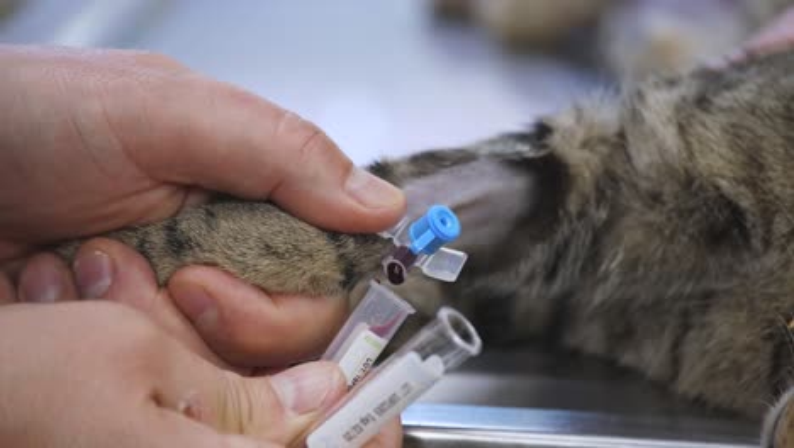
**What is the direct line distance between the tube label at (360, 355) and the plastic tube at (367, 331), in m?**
around 0.006 m

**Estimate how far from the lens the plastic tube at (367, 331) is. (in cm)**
around 34.8 cm

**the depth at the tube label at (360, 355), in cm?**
around 34.5 cm

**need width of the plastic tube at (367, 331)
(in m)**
around 0.010 m

